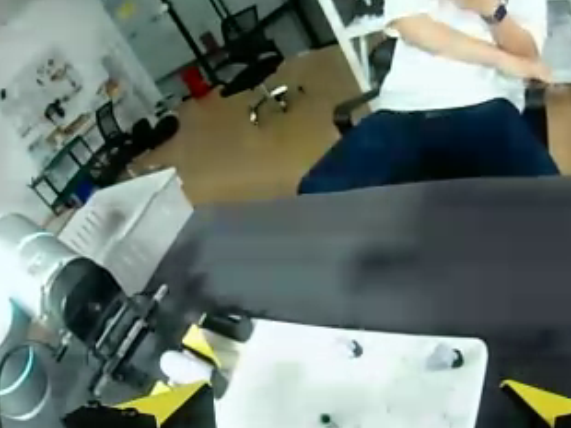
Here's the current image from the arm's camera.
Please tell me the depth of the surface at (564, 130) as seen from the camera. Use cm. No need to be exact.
roughly 138 cm
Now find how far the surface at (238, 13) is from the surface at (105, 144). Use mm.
roughly 1657 mm
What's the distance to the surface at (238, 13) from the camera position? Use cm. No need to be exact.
roughly 287 cm
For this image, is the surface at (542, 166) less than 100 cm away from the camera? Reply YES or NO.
YES
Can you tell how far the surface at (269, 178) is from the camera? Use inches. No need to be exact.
roughly 92 in
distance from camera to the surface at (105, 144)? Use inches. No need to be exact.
roughly 133 in
